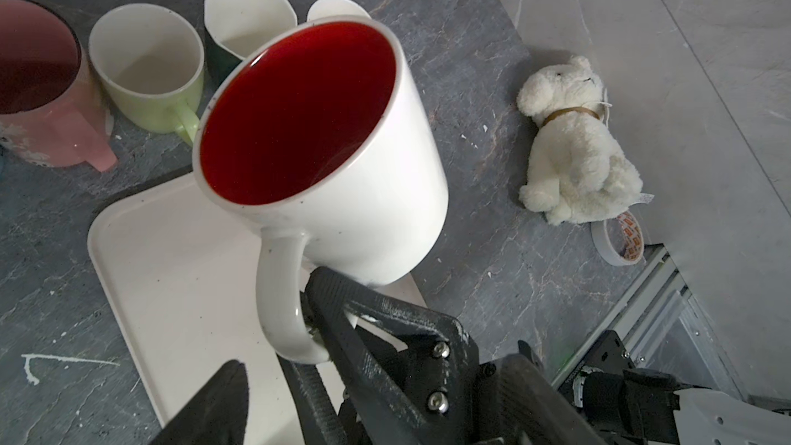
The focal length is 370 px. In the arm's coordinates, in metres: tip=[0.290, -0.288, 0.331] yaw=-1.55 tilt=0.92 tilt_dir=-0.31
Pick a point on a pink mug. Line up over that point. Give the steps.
Pink mug: pixel (2, 60)
Going straight down, the gripper lands at: (344, 371)
Offset right in the image ≈ -0.218 m
Offset up in the image ≈ 0.196 m
Image right, in the arm's axes = (cos(yaw), sin(yaw)) = (cos(-1.55), sin(-1.55)) = (0.021, -1.000)
Image up, in the arm's axes = (-sin(yaw), cos(yaw)) = (1.000, 0.021)
Move = offset right * image right + offset up * image up = -0.218 * (0.021, -1.000) + 0.196 * (1.000, 0.021) = (0.191, 0.222) m
New position = tip + move = (0.290, -0.288) + (0.191, 0.222) = (0.481, -0.066) m
Distance to move = sqrt(0.191^2 + 0.222^2) = 0.293 m
Lined up before moving (within 0.02 m)? 0.293 >= 0.02, so no
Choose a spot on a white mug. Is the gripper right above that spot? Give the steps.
White mug: pixel (362, 221)
Going straight down, the gripper lands at: (344, 371)
Offset right in the image ≈ 0.002 m
Offset up in the image ≈ 0.043 m
Image right, in the arm's axes = (cos(yaw), sin(yaw)) = (cos(-1.55), sin(-1.55)) = (0.021, -1.000)
Image up, in the arm's axes = (-sin(yaw), cos(yaw)) = (1.000, 0.021)
Move = offset right * image right + offset up * image up = 0.002 * (0.021, -1.000) + 0.043 * (1.000, 0.021) = (0.043, -0.001) m
New position = tip + move = (0.290, -0.288) + (0.043, -0.001) = (0.333, -0.289) m
Distance to move = sqrt(0.043^2 + (-0.001)^2) = 0.043 m
Lined up (within 0.02 m)? 0.043 >= 0.02, so no
